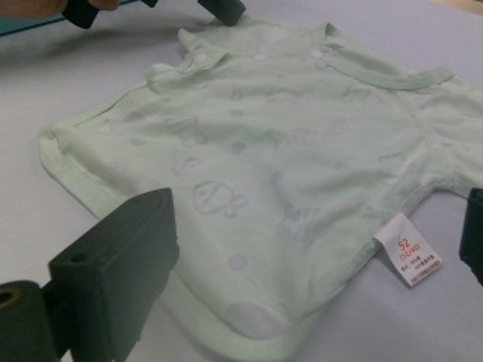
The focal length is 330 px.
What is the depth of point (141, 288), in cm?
7.4
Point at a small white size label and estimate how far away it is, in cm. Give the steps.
Pixel: (409, 258)
Endpoints: (387, 223), (426, 275)
Size in the image = sqrt((426 - 387)**2 + (275 - 223)**2) = 65 px
True size ~ 2.7 cm
Depth = focal length * true size / size in the image = 330 * 2.7 / 65 = 13.7 cm
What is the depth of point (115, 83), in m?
0.251
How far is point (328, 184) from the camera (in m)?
0.169
